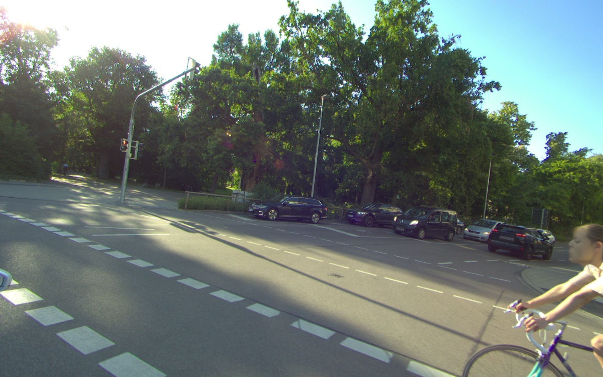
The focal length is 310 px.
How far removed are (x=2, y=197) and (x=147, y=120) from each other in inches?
1283

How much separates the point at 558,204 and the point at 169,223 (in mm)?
47232

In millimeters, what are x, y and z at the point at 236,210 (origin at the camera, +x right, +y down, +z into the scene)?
(-3931, 780, 18202)

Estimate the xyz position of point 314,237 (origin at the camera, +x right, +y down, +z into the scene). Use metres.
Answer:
(0.46, 1.51, 12.01)

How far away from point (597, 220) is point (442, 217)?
45.6 metres

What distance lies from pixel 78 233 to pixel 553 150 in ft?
247

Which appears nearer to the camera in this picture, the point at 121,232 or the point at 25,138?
the point at 121,232

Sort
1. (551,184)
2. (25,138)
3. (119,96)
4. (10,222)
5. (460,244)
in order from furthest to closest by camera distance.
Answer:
1. (551,184)
2. (119,96)
3. (25,138)
4. (460,244)
5. (10,222)

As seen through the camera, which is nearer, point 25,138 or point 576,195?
point 25,138

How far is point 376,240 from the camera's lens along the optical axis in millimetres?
13552

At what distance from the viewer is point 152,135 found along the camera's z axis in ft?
122

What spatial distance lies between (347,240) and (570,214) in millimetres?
42541

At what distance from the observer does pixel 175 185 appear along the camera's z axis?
51.2 m

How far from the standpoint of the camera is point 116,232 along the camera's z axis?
7.78m

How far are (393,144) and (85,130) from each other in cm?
3963

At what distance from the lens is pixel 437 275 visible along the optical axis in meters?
8.04

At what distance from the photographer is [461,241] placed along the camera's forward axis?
19.6 meters

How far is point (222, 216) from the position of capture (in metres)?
15.6

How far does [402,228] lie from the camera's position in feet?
55.4

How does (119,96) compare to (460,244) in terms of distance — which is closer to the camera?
(460,244)

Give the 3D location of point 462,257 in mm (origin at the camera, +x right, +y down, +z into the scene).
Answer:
(6431, 2339, 12459)

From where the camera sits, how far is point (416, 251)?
12.2 meters

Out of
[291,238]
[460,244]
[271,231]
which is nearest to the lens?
[291,238]
